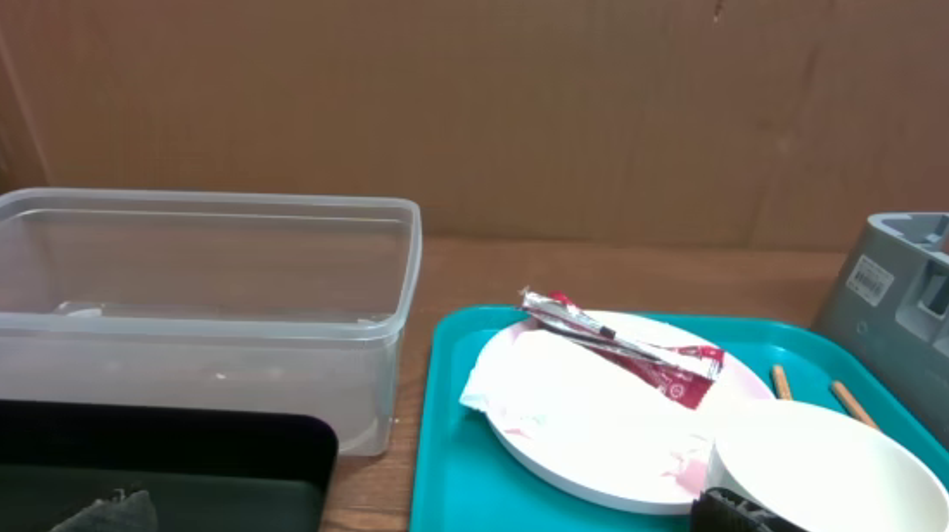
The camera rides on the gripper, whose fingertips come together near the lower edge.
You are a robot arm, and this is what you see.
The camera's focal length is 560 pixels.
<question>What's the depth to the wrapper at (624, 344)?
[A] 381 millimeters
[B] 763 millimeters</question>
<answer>A</answer>
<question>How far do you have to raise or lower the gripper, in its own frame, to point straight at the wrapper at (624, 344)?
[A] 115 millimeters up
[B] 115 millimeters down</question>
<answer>B</answer>
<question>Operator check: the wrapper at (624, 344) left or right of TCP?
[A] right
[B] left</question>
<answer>A</answer>
